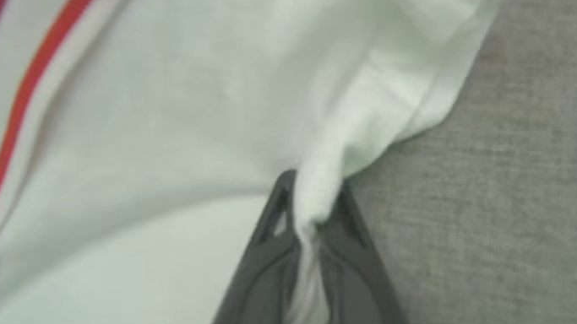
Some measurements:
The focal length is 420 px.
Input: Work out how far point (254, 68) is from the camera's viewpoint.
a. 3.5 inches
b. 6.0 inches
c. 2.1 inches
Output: a
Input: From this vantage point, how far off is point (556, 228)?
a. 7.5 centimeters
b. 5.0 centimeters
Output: a
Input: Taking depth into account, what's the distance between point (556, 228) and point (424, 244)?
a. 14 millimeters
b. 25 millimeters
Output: b
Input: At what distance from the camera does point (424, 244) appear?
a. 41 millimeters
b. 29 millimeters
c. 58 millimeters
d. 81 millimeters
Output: d
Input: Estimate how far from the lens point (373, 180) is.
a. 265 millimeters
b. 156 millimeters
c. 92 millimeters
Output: c
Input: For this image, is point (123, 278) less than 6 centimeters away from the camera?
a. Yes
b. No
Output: b
